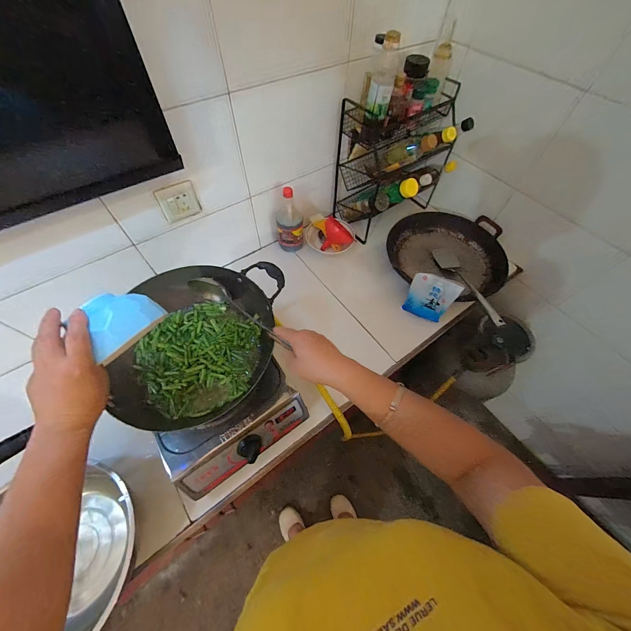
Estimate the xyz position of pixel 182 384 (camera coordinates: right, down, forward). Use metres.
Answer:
(-0.265, 0.137, 0.547)

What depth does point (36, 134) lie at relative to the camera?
45.3 cm

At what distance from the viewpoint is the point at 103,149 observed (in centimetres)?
50.0

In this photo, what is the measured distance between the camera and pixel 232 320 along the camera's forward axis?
63.4 cm

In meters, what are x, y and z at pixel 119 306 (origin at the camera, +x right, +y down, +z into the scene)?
(-0.263, -0.012, 0.369)

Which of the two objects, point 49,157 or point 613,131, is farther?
point 613,131

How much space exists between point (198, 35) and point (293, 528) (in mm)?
1543

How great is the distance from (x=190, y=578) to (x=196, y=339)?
3.759 ft

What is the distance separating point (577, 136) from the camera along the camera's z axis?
706mm

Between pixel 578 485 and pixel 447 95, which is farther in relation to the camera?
pixel 578 485

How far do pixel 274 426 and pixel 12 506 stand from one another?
39.9 centimetres

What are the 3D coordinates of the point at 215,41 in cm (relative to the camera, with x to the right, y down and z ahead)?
(-18.9, -51.5, 51.6)

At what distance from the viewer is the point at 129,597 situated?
3.295 ft

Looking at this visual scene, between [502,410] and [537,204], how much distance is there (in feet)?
3.032

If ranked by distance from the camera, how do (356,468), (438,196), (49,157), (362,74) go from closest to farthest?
(49,157), (362,74), (438,196), (356,468)

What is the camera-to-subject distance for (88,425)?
33.3cm

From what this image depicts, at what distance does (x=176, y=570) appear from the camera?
1094 mm

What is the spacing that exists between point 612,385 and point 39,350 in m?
1.425

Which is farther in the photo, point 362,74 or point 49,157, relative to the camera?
point 362,74

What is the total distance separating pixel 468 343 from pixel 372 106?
0.834 meters

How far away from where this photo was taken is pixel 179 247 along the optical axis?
0.817 metres

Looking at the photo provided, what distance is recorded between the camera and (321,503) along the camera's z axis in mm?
1234

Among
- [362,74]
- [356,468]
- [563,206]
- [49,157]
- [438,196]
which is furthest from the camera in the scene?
[356,468]
